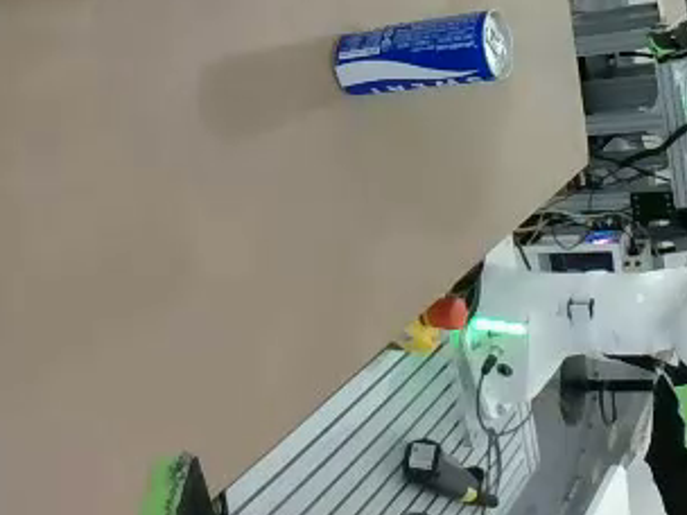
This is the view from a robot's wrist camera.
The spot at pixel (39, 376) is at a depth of 16.1 in.
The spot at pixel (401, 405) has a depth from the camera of 39.0 in.
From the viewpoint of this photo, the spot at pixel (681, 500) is 5.1 in away.
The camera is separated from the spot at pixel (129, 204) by 18.2 in.
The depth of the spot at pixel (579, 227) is 118.7 in.
